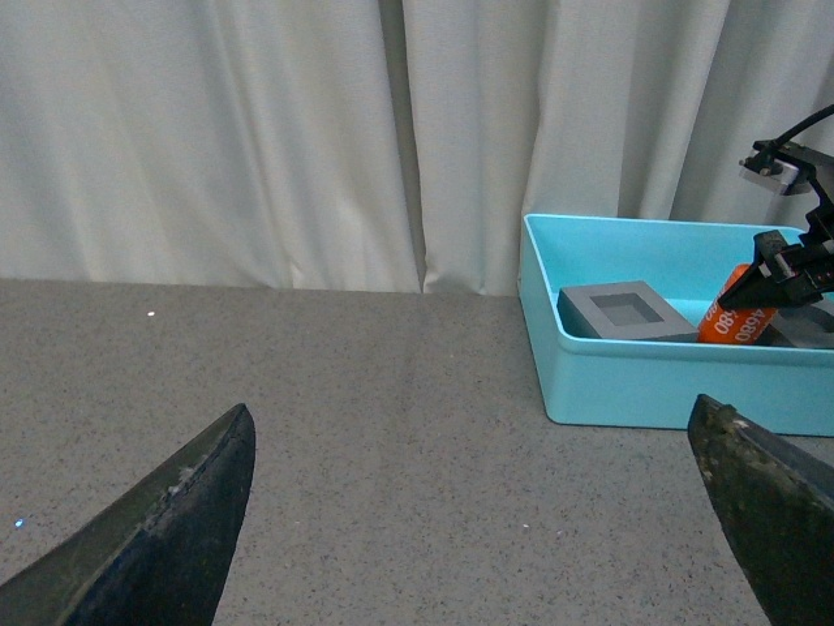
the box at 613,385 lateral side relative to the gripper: right
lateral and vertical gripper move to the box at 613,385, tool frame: right 6.0 inches, down 7.6 inches
